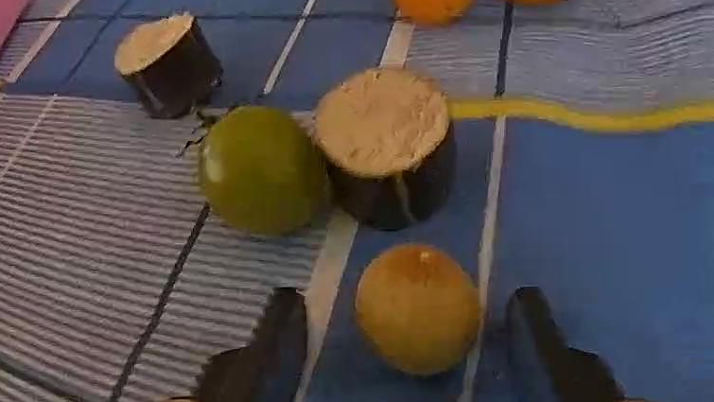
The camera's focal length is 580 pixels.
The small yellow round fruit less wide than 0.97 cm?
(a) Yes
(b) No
b

